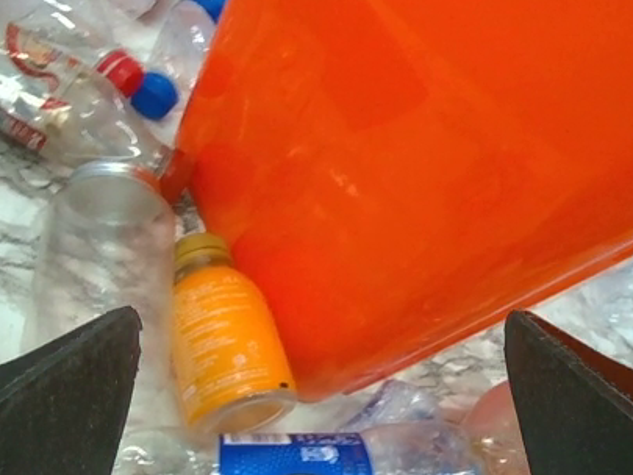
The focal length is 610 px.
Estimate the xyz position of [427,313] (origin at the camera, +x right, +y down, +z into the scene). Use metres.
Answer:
(0.053, 0.036, 0.288)

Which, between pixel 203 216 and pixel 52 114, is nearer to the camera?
pixel 52 114

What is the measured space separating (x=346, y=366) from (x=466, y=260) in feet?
0.375

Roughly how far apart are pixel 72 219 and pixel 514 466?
307 mm

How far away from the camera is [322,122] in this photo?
31.1 centimetres

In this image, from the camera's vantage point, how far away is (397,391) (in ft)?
1.261

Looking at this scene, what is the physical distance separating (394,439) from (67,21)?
0.334 meters

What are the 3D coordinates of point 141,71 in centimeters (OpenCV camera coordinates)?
(-11.9, -11.3, 42.4)

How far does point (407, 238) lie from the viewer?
11.02 inches

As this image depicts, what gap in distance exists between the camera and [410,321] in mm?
294

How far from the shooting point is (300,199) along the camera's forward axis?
33.6cm

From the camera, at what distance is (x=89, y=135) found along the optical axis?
15.11 inches

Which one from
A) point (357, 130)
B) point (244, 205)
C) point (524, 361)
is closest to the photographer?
point (524, 361)

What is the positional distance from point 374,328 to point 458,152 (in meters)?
0.106

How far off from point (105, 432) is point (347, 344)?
0.211 metres

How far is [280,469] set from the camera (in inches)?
11.57

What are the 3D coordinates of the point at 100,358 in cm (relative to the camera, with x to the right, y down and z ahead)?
(-4.4, 2.5, 12.8)

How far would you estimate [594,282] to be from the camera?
0.629 metres

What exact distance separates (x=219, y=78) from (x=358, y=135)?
0.432ft

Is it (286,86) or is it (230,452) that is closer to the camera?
(230,452)

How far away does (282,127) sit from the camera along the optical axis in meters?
0.340

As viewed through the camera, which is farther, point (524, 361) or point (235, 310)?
point (235, 310)

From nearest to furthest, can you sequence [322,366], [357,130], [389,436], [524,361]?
[524,361]
[357,130]
[389,436]
[322,366]
